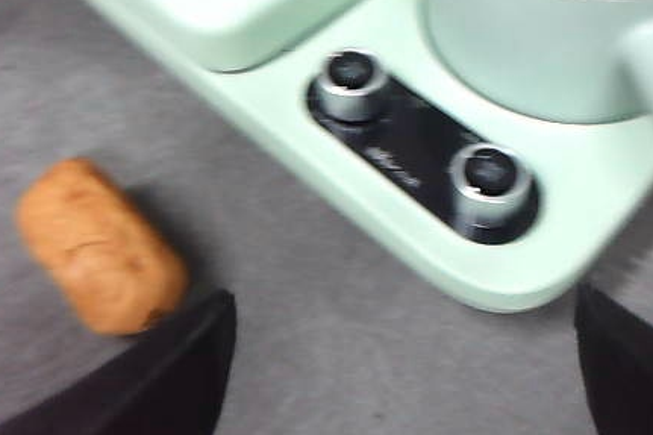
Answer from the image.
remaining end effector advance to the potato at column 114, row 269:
156 millimeters
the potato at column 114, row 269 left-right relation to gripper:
left
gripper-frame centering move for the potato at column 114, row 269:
127 millimeters left / 86 millimeters down
